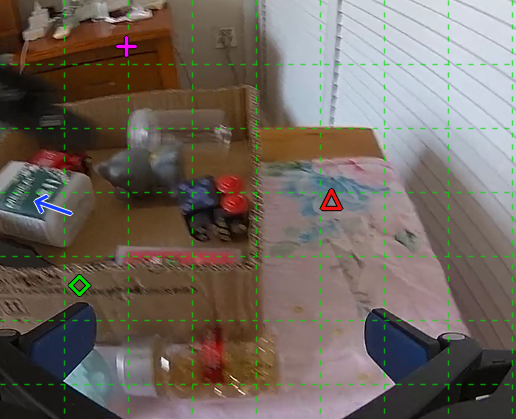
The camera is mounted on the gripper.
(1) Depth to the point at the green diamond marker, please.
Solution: 223 millimeters
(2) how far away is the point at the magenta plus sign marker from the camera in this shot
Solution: 1048 millimeters
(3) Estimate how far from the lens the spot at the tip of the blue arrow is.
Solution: 295 millimeters
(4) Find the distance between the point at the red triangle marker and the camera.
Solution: 379 millimeters
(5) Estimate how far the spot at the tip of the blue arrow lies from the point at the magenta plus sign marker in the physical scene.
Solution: 892 millimeters
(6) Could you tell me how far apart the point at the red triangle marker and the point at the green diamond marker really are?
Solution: 237 millimeters
